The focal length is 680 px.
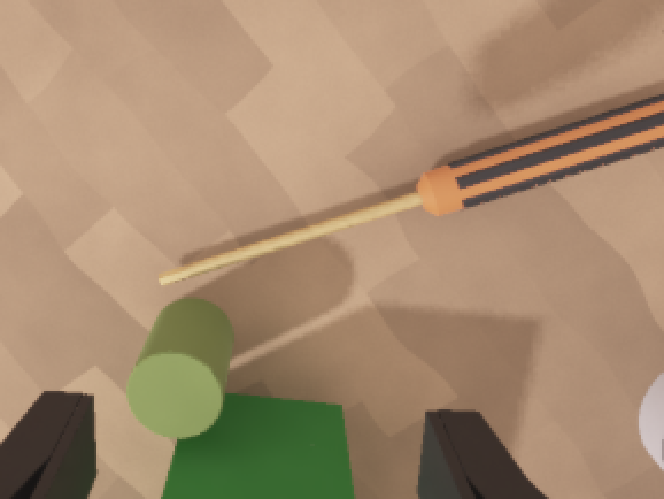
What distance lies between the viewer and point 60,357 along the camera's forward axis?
0.740 feet

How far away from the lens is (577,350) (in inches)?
9.26

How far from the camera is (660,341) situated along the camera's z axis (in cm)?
23.6

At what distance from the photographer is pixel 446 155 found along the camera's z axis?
0.212 meters

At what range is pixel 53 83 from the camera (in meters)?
0.197

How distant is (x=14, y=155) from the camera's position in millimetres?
203

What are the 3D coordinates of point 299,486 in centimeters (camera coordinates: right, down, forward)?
(-1.0, 6.5, 19.2)

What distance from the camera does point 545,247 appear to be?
22.3 cm

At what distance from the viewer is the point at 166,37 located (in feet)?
0.641
